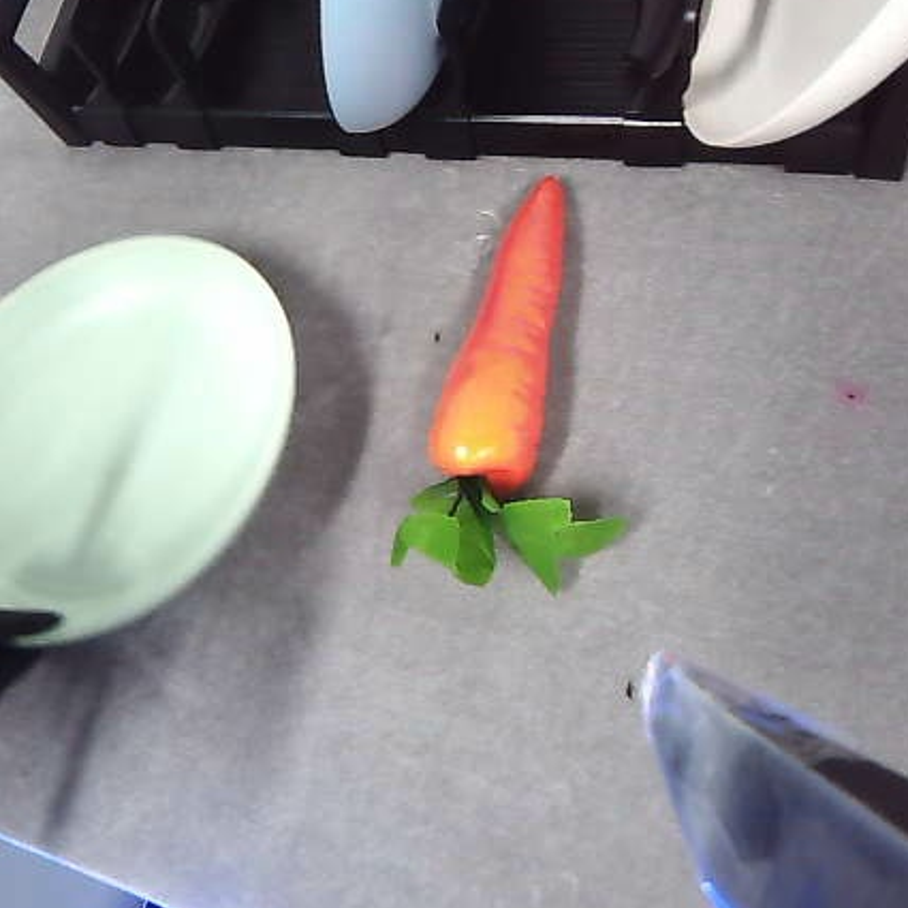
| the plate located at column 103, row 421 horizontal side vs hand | Left |
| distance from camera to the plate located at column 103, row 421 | 448 millimeters |
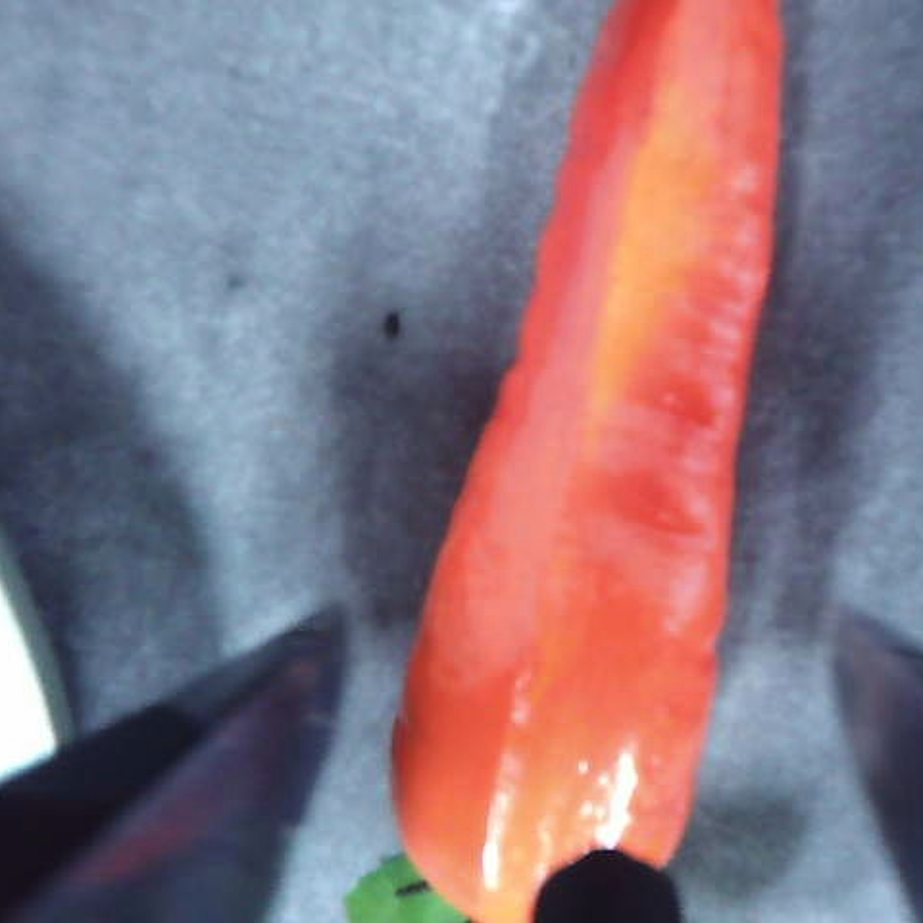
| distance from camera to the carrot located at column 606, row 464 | 107 millimeters |
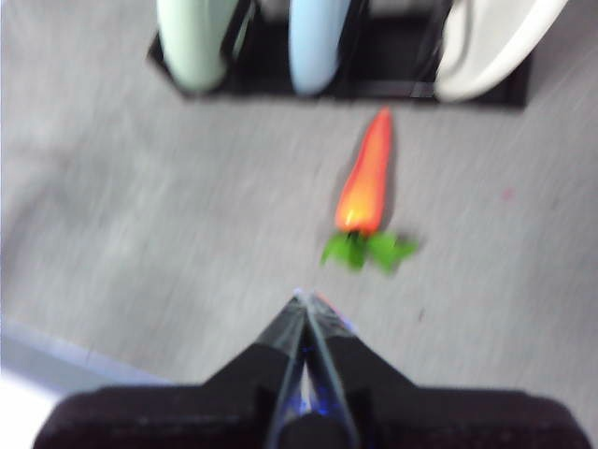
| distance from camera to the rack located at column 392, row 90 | 429 millimeters |
